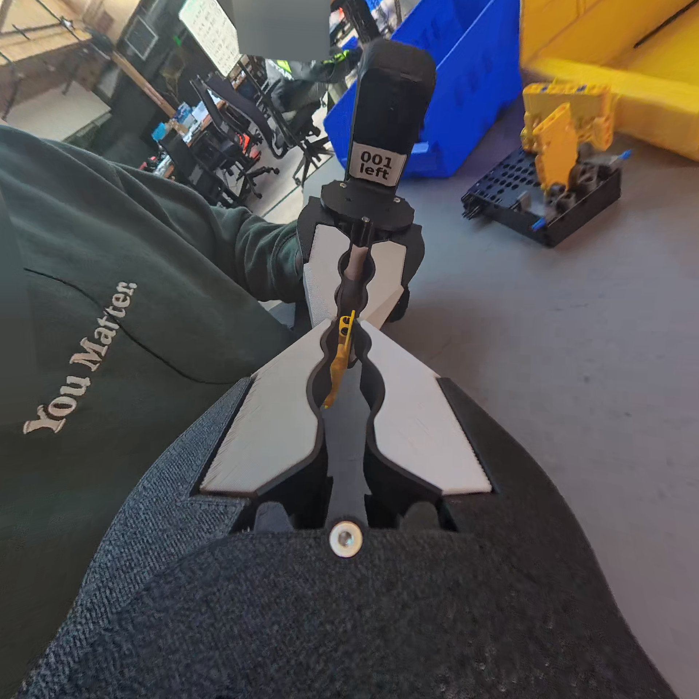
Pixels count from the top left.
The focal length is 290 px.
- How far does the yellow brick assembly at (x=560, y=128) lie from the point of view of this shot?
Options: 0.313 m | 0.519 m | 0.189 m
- 0.189 m
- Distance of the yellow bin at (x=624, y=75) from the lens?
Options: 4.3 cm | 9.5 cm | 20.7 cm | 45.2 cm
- 20.7 cm
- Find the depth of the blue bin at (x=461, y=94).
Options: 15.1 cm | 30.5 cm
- 30.5 cm
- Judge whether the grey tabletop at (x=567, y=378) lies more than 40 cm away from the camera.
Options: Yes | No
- No
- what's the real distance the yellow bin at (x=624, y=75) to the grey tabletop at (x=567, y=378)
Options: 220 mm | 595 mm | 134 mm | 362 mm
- 220 mm
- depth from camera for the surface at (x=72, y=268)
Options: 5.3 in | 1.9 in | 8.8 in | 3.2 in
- 8.8 in
